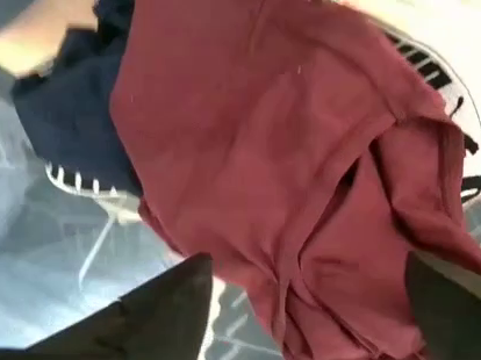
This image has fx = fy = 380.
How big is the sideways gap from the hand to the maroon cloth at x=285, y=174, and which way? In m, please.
0.010 left
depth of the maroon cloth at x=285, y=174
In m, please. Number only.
0.128
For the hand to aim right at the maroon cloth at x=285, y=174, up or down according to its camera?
up
